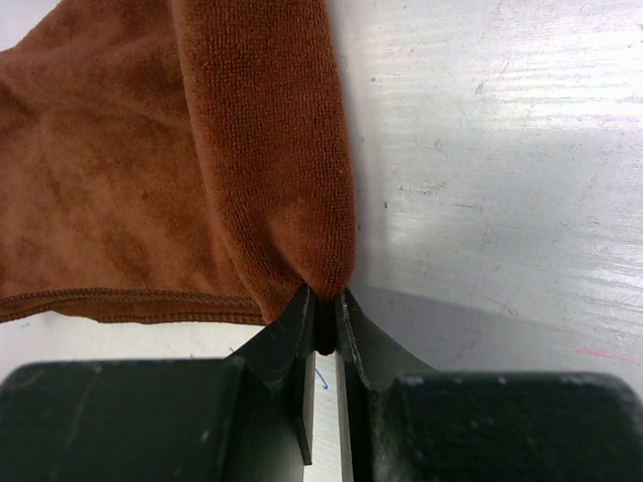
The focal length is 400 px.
am i right that the spot at (417, 62) is further from camera than the spot at (621, 21)
Answer yes or no.

Yes

Tell me the distance from the camera to the spot at (282, 255). A rough figure will do.

0.14 m

What depth does the camera see the spot at (398, 140) at? A rough figure will do.

0.13 m

Please report the distance between the lens and the spot at (402, 168). A rough figure will do.

0.13 m

What's the range from the camera to the spot at (490, 272)? A rough figure will do.

0.13 m

